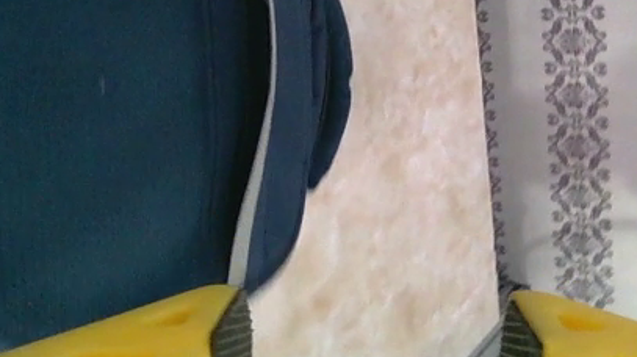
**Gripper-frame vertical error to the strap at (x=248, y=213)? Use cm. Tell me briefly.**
Go 7.8 cm down.

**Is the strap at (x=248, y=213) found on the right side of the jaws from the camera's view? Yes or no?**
No.

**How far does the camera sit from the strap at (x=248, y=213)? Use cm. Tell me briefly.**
It's 24.4 cm away.

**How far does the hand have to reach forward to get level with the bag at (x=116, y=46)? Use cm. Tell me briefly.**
Close to 13.3 cm.

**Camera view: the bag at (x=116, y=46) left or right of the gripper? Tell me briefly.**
Hmm, left.

